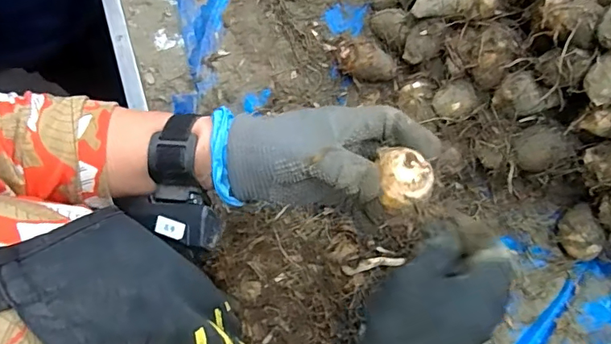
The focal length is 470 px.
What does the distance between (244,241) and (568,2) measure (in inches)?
14.04

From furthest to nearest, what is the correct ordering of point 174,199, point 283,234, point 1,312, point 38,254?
point 283,234
point 174,199
point 38,254
point 1,312

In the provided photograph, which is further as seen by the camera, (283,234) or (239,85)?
(239,85)

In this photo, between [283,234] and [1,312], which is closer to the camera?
[1,312]

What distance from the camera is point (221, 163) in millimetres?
333

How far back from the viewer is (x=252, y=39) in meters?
0.541

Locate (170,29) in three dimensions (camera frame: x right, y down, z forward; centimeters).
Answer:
(-15.9, -16.7, 54.7)

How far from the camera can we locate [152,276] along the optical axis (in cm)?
26.0

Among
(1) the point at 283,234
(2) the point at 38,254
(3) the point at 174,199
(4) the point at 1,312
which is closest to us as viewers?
(4) the point at 1,312

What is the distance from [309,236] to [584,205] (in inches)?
11.32

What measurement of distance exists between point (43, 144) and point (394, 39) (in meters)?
0.371

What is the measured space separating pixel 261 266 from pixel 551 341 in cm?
30.9

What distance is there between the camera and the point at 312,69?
538 millimetres

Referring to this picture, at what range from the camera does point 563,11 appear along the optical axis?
394 millimetres

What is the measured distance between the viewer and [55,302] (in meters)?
0.210

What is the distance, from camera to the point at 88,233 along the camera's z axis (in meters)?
0.251

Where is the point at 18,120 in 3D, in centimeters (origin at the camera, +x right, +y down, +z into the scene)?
(-20.1, -3.6, 32.4)

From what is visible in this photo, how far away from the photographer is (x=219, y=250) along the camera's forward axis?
0.472m

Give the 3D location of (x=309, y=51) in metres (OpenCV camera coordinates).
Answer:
(0.004, -0.139, 0.541)

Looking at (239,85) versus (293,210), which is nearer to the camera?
(293,210)

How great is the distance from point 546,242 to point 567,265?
0.098 ft

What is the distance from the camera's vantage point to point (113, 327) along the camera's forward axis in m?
0.225

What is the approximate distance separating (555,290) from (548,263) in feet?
0.089
